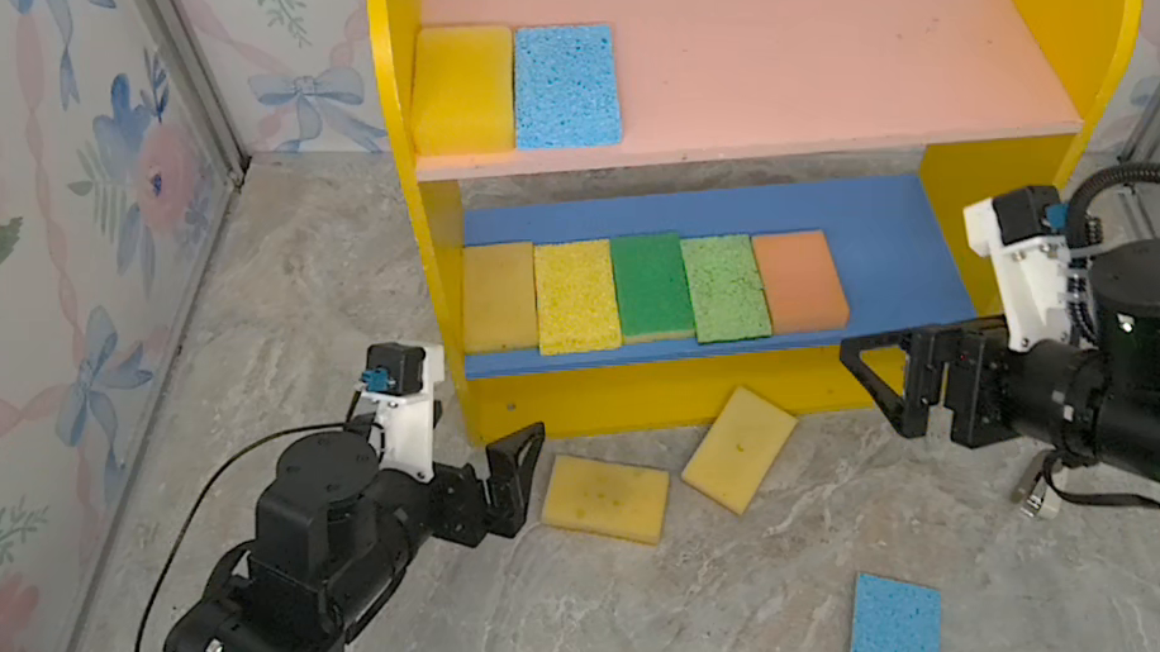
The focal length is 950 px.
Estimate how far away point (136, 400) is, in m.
1.054
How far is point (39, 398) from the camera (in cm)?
86.1
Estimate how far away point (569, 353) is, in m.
0.875
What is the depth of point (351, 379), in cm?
102.5
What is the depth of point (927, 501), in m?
0.937
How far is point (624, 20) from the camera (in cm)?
76.4
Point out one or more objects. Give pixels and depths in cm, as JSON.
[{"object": "pale yellow sponge", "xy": [497, 280], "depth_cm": 90.7}, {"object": "orange pink sponge", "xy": [799, 276], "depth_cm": 90.6}, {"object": "dark green sponge", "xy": [654, 308], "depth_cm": 89.2}, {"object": "yellow sponge", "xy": [461, 75], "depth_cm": 68.5}, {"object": "pale yellow sponge", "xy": [630, 501], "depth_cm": 91.7}, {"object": "pale yellow sponge orange back", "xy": [750, 436], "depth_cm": 96.0}]
